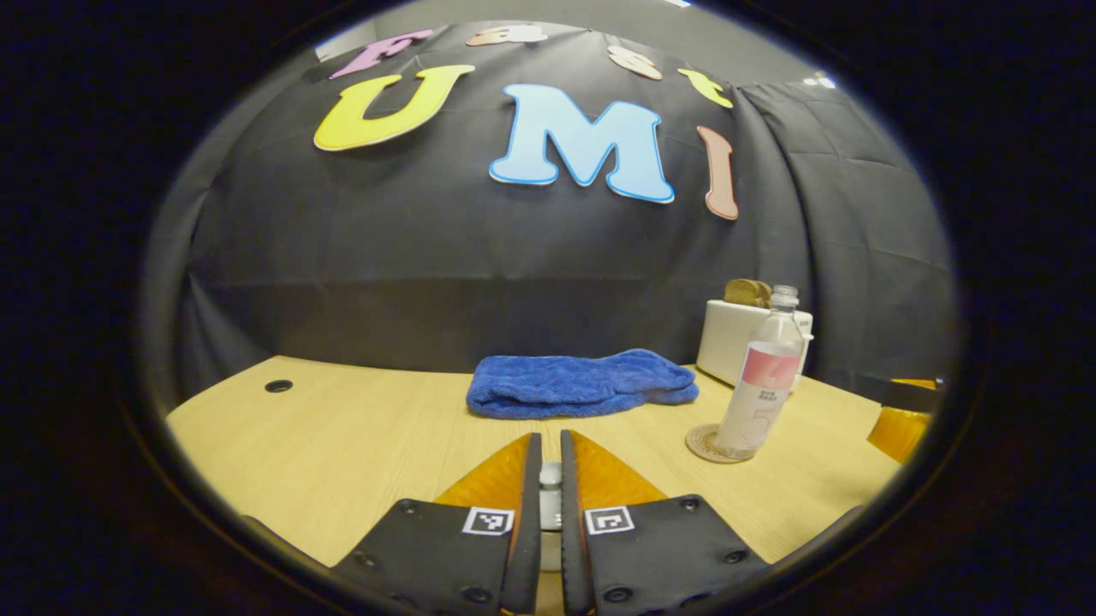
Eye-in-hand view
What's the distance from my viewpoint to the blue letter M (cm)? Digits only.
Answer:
43.2
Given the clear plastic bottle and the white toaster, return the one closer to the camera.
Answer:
clear plastic bottle
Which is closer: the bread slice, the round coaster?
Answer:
round coaster
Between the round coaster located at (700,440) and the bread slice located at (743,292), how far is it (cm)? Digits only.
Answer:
34.0
